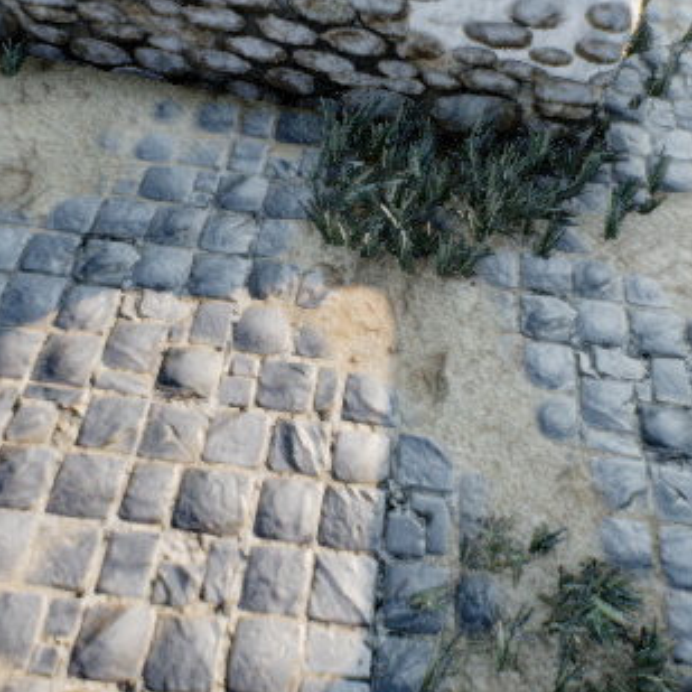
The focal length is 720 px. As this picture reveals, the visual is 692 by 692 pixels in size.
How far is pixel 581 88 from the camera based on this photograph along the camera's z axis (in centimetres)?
330

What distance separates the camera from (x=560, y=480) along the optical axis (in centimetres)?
283

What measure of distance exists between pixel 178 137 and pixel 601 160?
7.00 ft

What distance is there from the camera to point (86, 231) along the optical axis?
11.0ft

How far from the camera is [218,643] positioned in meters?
2.53

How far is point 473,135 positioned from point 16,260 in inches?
88.7

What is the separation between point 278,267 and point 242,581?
136 cm

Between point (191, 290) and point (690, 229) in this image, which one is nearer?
point (191, 290)

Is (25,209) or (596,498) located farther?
(25,209)

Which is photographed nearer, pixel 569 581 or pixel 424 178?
pixel 569 581

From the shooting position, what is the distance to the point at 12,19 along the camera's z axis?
3.74 m

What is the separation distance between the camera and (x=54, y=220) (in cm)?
338

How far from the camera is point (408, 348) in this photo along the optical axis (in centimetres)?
310

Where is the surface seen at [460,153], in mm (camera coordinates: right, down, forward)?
(613, -1033, 3692)

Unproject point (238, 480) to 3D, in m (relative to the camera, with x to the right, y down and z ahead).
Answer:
(-0.40, 0.49, 2.80)

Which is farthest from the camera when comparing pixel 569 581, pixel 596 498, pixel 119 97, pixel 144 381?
pixel 119 97

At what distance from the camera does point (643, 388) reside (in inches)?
120

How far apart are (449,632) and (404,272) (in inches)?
60.1

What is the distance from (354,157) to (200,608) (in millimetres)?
2222

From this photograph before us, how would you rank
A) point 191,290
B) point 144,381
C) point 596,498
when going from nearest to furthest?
point 596,498
point 144,381
point 191,290

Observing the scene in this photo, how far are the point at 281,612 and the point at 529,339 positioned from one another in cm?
151

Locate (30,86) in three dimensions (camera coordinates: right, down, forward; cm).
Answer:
(-168, -140, 382)

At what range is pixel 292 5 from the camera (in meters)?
3.28
